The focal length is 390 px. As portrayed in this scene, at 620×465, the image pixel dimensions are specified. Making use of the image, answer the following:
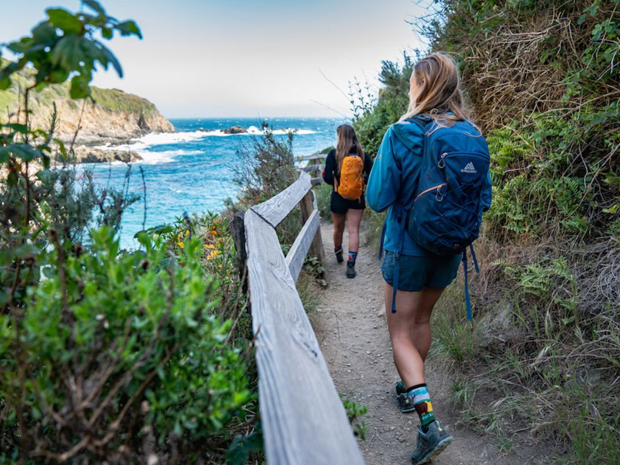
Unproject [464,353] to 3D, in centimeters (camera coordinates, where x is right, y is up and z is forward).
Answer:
(117, -92, 296)

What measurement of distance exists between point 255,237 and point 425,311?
1283mm

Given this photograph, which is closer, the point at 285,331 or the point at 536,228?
the point at 285,331

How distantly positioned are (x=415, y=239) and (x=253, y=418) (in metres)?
1.38

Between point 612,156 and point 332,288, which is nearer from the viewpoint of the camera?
point 612,156

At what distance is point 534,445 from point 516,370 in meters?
0.49

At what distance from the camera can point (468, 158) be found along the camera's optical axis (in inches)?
82.4

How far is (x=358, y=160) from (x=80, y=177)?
3428 mm

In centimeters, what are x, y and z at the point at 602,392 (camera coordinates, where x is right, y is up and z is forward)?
(169, -93, 227)

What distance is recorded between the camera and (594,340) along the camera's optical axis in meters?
2.39

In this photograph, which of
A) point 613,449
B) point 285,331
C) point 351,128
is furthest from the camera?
point 351,128

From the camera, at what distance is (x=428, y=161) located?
2156 mm

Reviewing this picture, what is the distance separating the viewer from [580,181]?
3041 mm

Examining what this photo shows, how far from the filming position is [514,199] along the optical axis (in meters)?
3.54

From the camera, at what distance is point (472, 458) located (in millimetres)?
2391

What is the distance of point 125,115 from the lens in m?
51.5

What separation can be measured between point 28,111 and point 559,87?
384cm

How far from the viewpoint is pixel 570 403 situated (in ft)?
7.36

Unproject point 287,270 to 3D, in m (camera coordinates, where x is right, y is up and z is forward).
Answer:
(-0.11, -0.19, 1.92)

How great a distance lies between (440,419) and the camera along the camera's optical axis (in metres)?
2.74

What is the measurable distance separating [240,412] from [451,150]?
1.64 metres

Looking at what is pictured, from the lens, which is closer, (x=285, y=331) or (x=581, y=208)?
(x=285, y=331)

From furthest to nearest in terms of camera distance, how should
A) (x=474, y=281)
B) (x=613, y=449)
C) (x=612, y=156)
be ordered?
(x=474, y=281)
(x=612, y=156)
(x=613, y=449)
